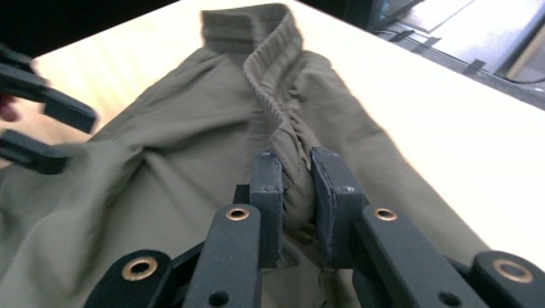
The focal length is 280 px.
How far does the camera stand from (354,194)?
0.257 ft

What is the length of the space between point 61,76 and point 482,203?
46.4 cm

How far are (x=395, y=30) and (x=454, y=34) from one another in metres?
0.300

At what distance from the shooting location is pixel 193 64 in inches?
13.03

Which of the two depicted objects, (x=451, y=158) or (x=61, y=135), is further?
(x=61, y=135)

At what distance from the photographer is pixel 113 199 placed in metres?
0.227

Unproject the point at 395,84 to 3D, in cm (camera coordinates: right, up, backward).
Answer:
(13.2, 7.5, -29.7)

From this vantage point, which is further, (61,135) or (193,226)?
(61,135)

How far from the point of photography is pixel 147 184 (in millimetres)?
240

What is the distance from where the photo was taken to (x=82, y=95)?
319mm

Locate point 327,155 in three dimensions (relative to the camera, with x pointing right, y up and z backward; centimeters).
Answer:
(2.0, -0.1, -10.4)

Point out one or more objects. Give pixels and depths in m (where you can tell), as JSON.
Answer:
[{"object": "waistband", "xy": [270, 96]}, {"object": "fabric", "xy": [160, 159], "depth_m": 0.250}]

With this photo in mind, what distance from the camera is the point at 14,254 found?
20.2 centimetres

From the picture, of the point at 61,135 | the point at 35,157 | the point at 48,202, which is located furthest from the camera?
the point at 61,135

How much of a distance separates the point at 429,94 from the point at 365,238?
0.885 feet

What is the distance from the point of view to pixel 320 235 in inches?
3.61

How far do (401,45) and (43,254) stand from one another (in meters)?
1.637

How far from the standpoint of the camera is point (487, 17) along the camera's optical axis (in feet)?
5.097
